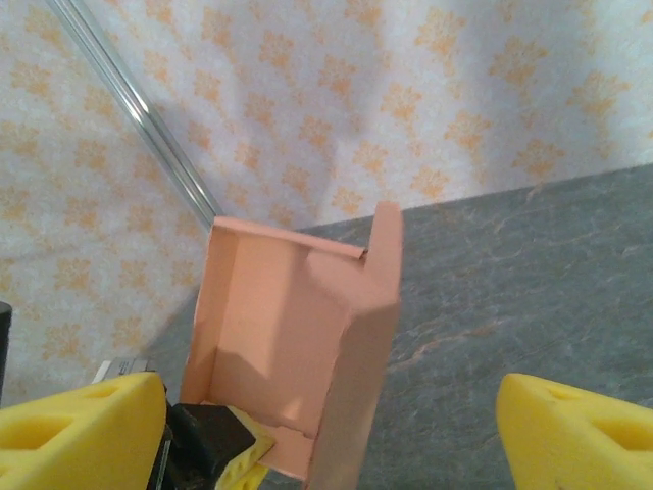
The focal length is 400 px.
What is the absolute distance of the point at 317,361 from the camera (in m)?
0.278

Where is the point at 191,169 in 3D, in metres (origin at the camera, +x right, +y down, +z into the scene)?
(-0.261, -0.134, 0.745)

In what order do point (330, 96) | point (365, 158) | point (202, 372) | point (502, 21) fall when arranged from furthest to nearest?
point (365, 158) → point (330, 96) → point (502, 21) → point (202, 372)

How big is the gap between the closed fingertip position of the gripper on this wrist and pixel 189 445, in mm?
171

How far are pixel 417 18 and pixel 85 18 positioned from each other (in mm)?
517

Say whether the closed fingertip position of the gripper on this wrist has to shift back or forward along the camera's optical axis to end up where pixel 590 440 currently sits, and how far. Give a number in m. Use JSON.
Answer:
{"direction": "back", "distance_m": 0.031}

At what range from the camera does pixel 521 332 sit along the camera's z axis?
0.351 meters

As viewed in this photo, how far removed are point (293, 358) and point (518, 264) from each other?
27.0 centimetres

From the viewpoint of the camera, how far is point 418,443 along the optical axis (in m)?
0.311

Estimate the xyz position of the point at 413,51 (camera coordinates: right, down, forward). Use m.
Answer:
(0.101, -0.230, 0.480)

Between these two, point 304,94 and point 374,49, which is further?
point 304,94

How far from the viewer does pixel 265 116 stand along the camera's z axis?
0.621 meters

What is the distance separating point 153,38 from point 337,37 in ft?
0.999

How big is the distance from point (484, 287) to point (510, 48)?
267mm

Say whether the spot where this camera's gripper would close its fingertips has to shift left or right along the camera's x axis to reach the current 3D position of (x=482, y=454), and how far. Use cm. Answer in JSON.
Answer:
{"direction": "right", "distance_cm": 10.8}

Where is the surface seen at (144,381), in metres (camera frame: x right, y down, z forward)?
(-0.040, 0.030, 0.085)

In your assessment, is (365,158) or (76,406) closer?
(76,406)

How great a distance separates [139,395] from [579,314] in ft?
1.190

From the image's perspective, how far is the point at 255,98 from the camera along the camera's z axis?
23.89 inches

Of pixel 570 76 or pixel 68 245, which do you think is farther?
pixel 68 245

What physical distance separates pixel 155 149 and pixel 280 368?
56.7cm

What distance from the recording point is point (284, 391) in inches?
11.25

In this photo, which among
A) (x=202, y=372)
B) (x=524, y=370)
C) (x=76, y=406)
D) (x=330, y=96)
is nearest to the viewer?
(x=76, y=406)

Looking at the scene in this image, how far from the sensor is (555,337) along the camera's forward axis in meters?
0.333

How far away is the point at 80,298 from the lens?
58.3 centimetres

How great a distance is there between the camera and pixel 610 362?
29.6 cm

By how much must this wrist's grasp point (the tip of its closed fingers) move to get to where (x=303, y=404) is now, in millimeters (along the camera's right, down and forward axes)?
(-20, 80, 189)
